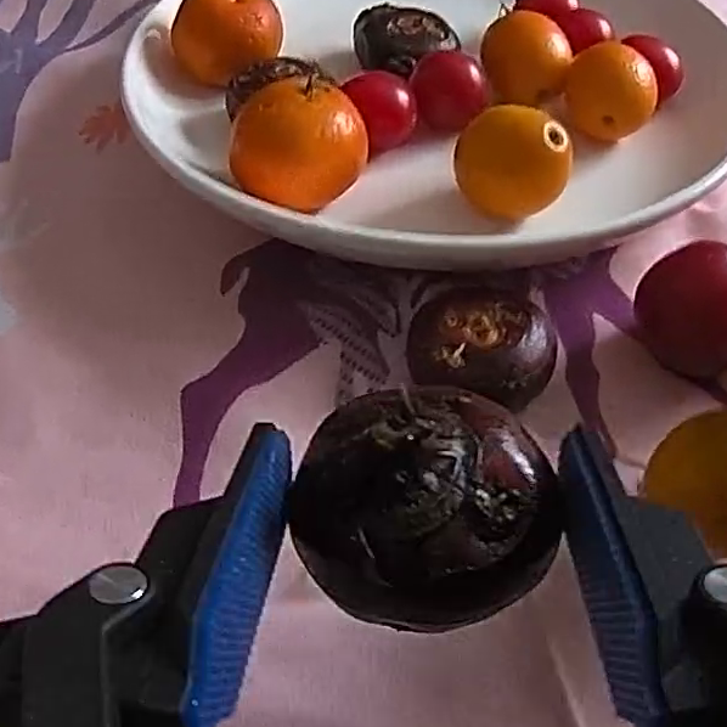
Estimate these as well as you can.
If you had to point to where the red fruit at <699, 300> is, would you point right or left of centre? Right
If a divider were set up midway between the orange fruit at <509, 158> and the red fruit at <699, 300>, which compartment would the orange fruit at <509, 158> end up in, from the camera's view: left or right? Left
If the robot turned its wrist camera as little as possible so that the orange fruit at <509, 158> just slipped out of view, would it turn left or right? Left
